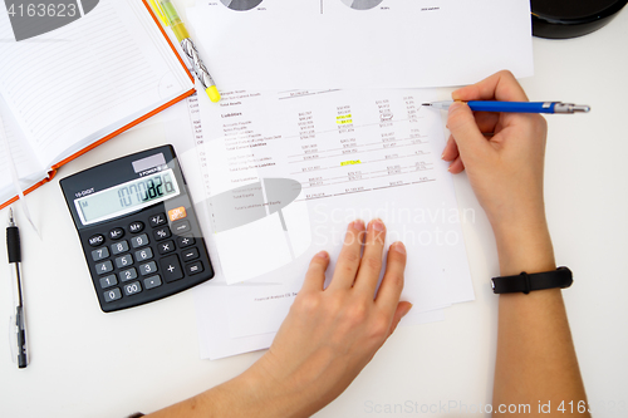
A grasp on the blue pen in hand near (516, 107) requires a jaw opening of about 8 millimetres.
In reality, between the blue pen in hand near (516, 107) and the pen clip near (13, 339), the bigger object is the blue pen in hand.
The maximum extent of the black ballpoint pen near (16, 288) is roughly 138 millimetres.
